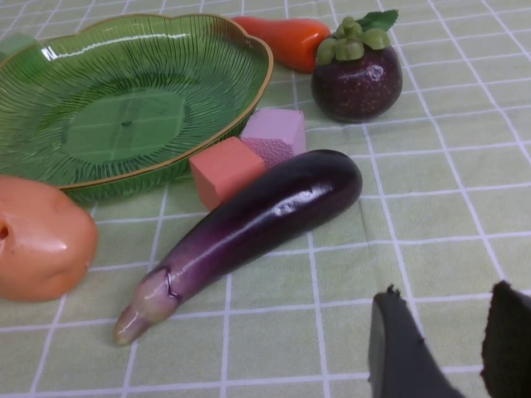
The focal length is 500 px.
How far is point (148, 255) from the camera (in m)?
0.307
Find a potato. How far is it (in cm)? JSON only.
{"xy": [6, 227], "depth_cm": 25.3}
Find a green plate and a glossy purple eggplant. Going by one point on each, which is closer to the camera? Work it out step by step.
Green plate: at (92, 115), depth ≈ 43.4 cm
Glossy purple eggplant: at (306, 189), depth ≈ 27.9 cm
Comparison: 27.9 < 43.4
Closer to the camera: glossy purple eggplant
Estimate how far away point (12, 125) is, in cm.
41.1
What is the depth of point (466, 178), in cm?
31.8
